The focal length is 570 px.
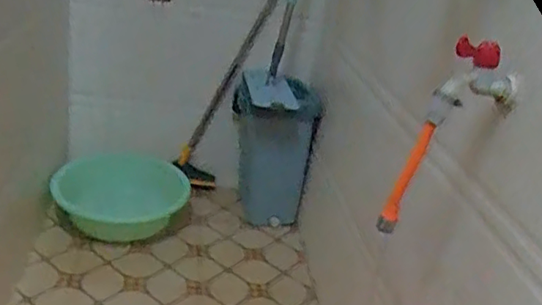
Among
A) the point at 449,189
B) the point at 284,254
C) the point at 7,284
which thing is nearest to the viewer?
the point at 449,189

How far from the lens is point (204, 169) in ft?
5.44

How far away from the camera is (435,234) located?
852mm

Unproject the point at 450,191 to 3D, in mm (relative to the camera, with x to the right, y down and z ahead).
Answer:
(256, 56, 813)

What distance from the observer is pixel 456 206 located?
2.567ft

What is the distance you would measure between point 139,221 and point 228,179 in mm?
304

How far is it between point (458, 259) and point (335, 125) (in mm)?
691

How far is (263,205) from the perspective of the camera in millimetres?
1627

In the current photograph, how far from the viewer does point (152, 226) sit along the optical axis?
1.44 metres

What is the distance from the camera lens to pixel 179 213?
4.751 ft

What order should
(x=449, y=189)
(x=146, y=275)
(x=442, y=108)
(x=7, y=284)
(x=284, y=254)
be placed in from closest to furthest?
(x=442, y=108) → (x=449, y=189) → (x=7, y=284) → (x=146, y=275) → (x=284, y=254)

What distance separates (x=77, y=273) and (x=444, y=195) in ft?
2.87

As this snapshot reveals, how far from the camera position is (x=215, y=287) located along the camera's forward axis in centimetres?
131.5

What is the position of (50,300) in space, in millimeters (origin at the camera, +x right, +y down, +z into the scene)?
(-476, 318, 1225)

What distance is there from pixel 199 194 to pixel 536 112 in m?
1.12

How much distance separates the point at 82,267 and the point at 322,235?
0.59m

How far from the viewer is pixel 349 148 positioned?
1357mm

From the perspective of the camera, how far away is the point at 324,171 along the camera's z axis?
4.935 feet

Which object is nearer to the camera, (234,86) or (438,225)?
(438,225)

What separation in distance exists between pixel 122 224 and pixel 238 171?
0.36m

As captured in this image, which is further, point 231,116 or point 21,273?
point 231,116

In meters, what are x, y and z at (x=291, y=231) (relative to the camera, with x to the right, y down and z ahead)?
(0.057, 0.216, 1.560)

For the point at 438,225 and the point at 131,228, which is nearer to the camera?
the point at 438,225
